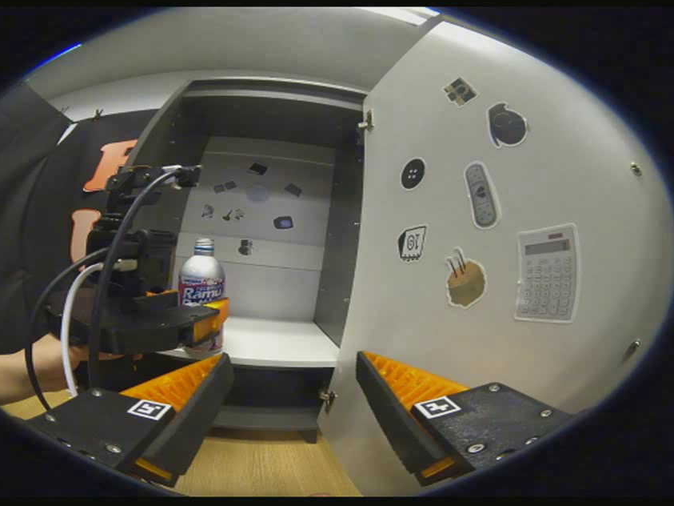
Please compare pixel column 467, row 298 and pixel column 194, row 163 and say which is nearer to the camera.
pixel column 467, row 298
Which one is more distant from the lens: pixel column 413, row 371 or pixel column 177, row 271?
pixel column 177, row 271
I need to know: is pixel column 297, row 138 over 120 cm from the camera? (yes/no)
no
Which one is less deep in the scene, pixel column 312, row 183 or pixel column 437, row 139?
pixel column 437, row 139
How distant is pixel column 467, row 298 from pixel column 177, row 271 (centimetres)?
61.3
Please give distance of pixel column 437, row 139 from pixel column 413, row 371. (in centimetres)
25.0
